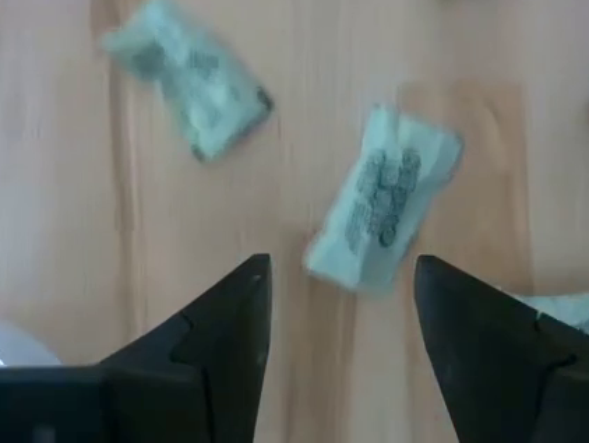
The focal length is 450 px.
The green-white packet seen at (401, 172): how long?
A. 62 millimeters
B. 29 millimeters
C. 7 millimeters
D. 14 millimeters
A
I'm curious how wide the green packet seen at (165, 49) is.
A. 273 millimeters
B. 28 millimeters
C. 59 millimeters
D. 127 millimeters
B
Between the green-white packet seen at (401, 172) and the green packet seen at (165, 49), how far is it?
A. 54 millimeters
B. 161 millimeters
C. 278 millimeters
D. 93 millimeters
D
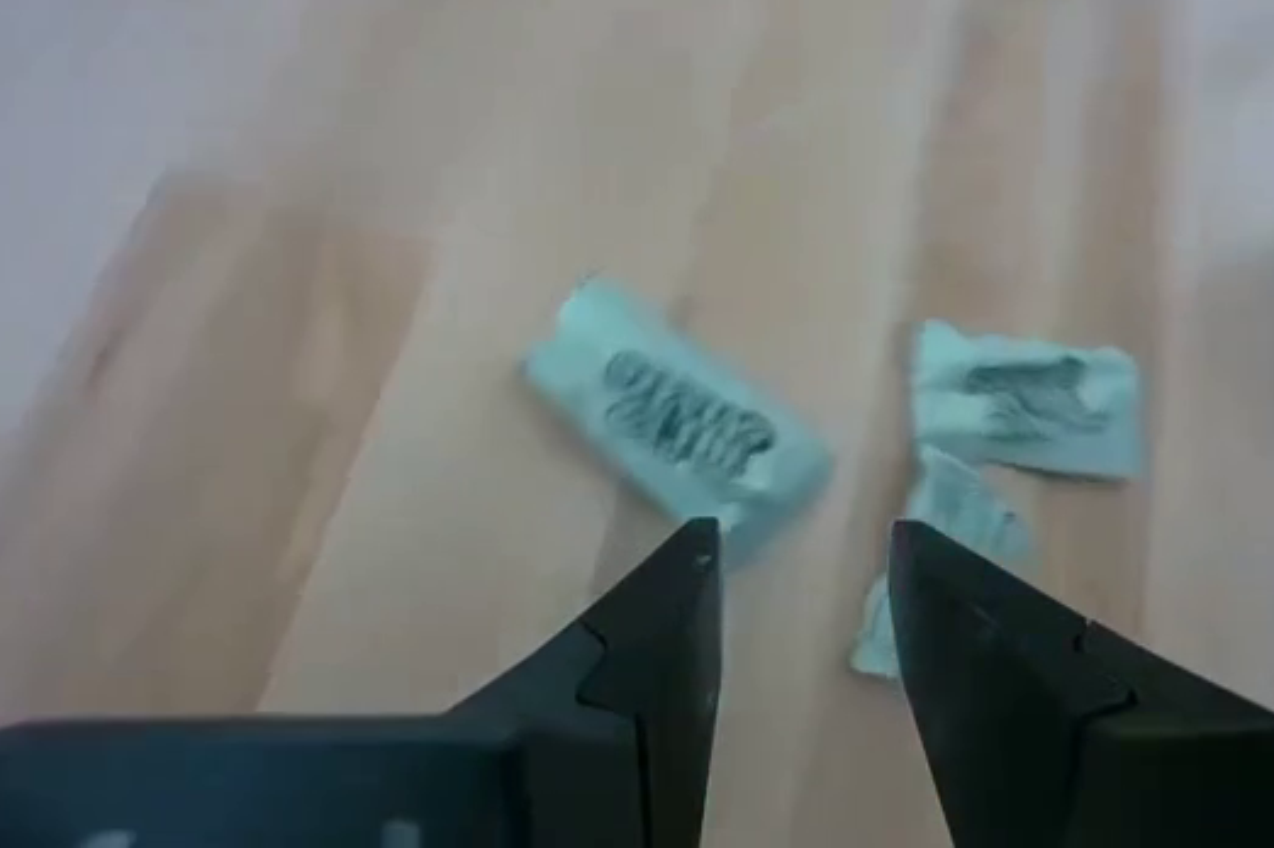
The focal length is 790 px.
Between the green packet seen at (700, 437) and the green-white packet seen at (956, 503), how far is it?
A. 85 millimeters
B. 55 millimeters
B
